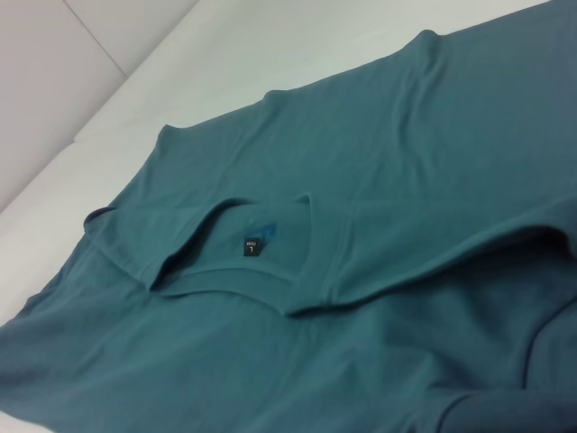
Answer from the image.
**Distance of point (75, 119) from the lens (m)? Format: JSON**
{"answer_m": 1.050}

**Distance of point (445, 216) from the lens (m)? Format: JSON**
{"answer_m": 0.334}

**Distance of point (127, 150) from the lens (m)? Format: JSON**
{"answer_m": 0.789}

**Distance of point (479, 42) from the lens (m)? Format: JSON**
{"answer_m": 0.459}

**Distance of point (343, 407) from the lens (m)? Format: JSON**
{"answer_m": 0.275}

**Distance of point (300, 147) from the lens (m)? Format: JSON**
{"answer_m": 0.499}

